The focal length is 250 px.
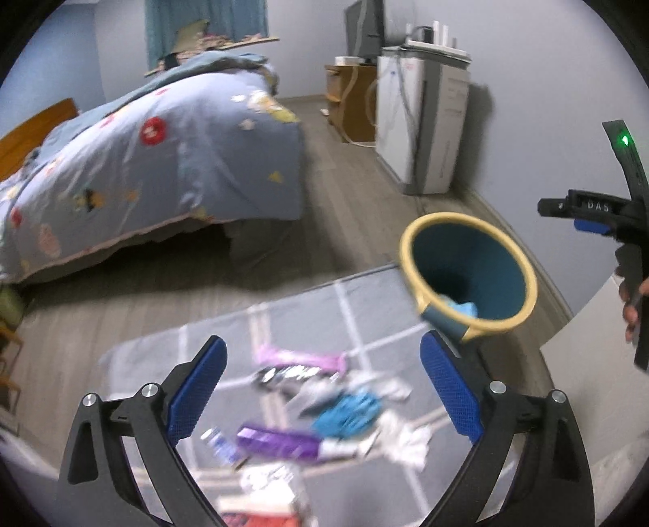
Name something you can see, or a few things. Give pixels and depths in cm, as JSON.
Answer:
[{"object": "bed", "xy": [162, 154], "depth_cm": 45.2}, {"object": "bin", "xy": [523, 280], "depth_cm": 34.0}, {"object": "purple wrapper", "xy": [280, 444], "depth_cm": 20.8}, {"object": "grey rug", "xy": [365, 316], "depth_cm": 33.7}, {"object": "white appliance", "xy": [422, 126], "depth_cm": 74.0}, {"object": "pink-lilac wrapper", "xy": [300, 359], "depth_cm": 26.8}]

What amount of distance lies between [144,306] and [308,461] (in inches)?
27.06

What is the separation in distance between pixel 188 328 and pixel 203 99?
0.49 metres

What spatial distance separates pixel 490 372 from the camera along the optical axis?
0.46m

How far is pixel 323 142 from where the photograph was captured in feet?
4.57

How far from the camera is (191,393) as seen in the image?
7.2cm

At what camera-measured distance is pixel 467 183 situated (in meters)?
0.90

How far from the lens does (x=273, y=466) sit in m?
0.21

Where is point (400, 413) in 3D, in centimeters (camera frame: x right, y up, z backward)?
(8.8, -17.0, -24.7)

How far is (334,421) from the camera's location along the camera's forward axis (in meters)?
0.22

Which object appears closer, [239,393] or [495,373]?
[239,393]

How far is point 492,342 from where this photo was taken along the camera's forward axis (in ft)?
1.69

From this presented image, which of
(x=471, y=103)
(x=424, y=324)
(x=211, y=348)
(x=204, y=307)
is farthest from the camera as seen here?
(x=471, y=103)

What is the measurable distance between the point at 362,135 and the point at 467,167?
0.72 metres

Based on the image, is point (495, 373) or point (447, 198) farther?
point (447, 198)

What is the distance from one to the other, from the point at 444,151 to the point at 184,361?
103.7 centimetres

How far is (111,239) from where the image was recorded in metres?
0.55

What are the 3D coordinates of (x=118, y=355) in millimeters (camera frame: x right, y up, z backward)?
(-338, -144, -285)
